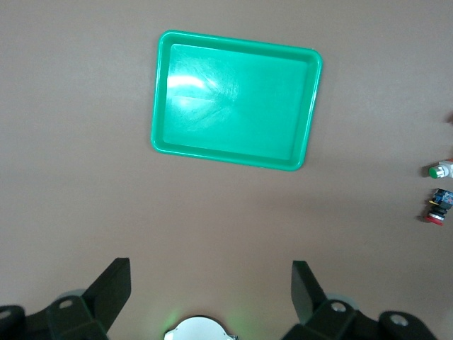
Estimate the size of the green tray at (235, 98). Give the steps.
Real size ≈ 33.3 cm
Edges: (155, 89), (312, 111)
Apparent size = sqrt((312 - 155)^2 + (111 - 89)^2) = 159 px
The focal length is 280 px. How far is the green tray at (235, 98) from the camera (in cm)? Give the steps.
Distance = focal length * real size / apparent size = 280 * 33.3 / 159 = 58.6 cm
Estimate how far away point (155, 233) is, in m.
0.671
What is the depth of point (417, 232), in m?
0.653
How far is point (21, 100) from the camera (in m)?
0.610
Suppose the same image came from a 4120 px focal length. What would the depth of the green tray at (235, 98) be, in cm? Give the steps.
Distance = focal length * real size / apparent size = 4120 * 33.3 / 159 = 862.9 cm
